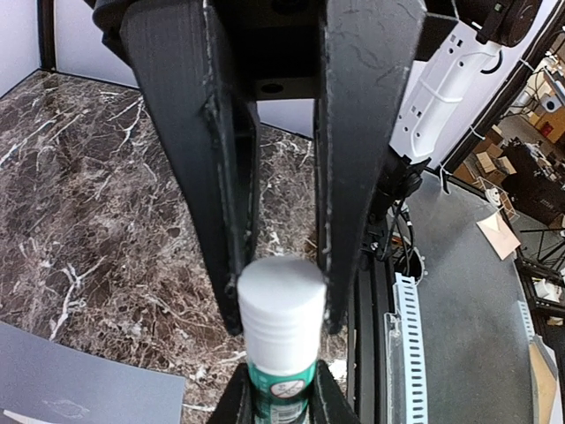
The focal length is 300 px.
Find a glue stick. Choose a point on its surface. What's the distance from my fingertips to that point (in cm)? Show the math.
Where the fingertips would meet: at (282, 373), depth ≈ 9.2 cm
Glue stick: at (281, 291), depth ≈ 6.2 cm
Ahead = object depth - fingertip depth = 6.2 - 9.2 = -3.0 cm
Right of the fingertips ≈ -0.1 cm
Down from the fingertips ≈ -3.8 cm
Distance = √(ahead² + right² + down²) = √((-3.0)² + (-0.1)² + (-3.8)²) = 4.8 cm
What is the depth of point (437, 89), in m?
0.293
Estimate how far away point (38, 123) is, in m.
0.399
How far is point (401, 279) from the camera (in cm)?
43.7
